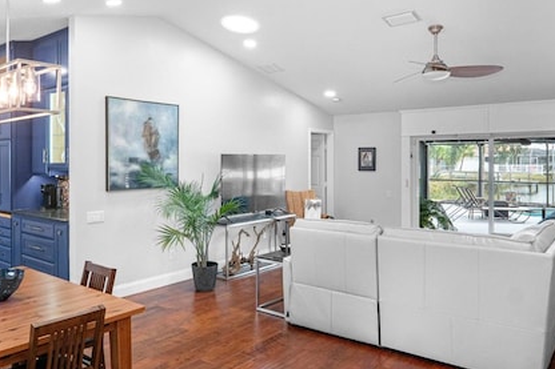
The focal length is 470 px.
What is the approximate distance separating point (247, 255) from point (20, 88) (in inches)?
185

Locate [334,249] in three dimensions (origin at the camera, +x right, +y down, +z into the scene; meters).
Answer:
(0.45, 0.53, 3.97)

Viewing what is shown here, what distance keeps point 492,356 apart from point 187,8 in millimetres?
4164

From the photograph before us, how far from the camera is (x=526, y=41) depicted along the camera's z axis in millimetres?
5165

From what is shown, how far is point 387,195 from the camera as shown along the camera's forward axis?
831 cm

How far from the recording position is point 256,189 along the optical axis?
21.9ft

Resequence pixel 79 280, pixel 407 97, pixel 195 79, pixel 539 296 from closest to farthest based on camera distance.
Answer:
pixel 539 296, pixel 79 280, pixel 195 79, pixel 407 97

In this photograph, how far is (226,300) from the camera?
16.7 feet

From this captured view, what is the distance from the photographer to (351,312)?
155 inches

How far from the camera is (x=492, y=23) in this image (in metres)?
4.81

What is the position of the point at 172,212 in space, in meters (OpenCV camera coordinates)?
(-1.24, 0.33, 5.51)

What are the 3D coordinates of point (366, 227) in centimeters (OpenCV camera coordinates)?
(70, 34, 392)

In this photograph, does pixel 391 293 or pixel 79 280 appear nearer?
pixel 391 293

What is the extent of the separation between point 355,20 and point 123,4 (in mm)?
2403

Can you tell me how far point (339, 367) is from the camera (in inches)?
139

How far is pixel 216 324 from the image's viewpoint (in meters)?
4.35

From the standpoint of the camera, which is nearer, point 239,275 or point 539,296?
point 539,296

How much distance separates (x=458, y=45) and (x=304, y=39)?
1680 mm

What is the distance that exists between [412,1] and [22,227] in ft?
15.4

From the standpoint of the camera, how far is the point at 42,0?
3814 millimetres

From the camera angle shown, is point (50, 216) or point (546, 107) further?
point (546, 107)

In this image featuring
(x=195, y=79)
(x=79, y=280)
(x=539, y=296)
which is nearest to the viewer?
(x=539, y=296)

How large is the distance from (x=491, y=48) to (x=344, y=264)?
3.12 m
